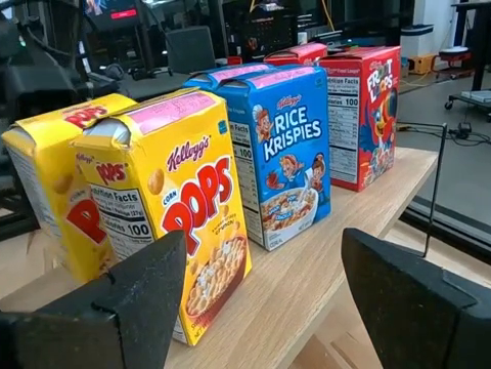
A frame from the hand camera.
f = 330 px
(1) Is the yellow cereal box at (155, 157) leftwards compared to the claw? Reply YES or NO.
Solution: YES
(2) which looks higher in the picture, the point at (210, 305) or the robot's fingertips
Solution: the robot's fingertips
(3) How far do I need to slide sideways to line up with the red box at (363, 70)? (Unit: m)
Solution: 0.101 metres to the right
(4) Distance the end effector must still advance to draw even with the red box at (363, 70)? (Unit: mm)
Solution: 219 millimetres
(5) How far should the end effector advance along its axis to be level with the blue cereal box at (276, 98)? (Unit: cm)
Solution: 15.1 centimetres
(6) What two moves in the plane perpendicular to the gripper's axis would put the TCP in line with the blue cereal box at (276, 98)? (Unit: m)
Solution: 0.017 metres to the right, then 0.029 metres up
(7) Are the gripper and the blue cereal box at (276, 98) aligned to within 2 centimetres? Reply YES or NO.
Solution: NO
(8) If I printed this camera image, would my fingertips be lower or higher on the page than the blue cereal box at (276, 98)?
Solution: lower
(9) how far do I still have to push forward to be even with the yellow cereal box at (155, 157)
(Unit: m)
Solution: 0.062 metres
